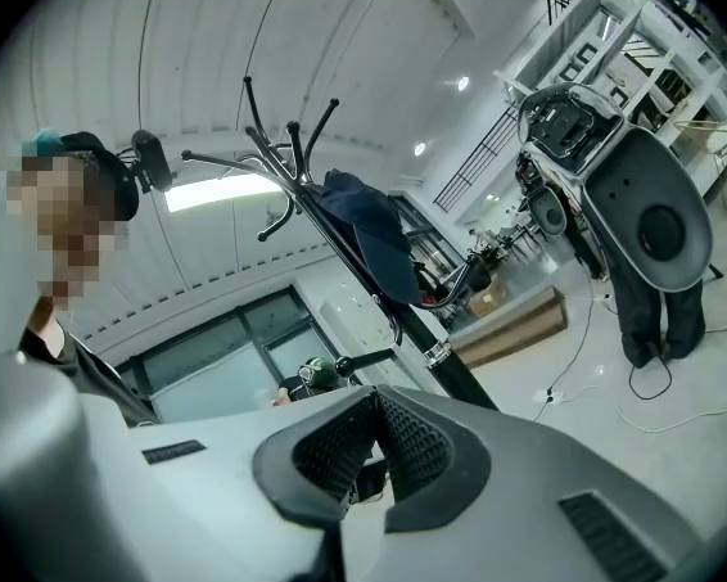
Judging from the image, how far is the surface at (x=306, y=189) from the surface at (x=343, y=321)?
Just about 2.227 meters.
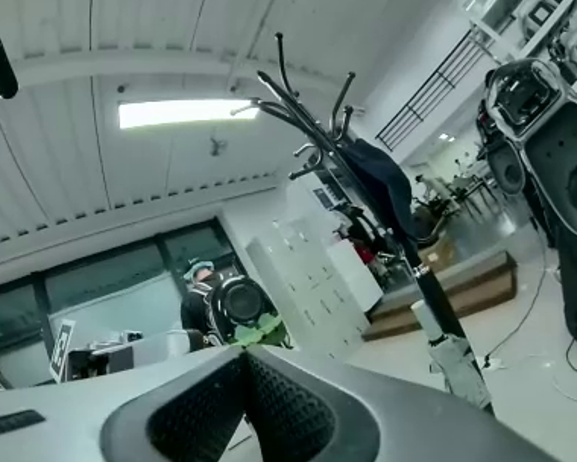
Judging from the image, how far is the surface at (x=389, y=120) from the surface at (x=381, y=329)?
Just about 5.868 meters.
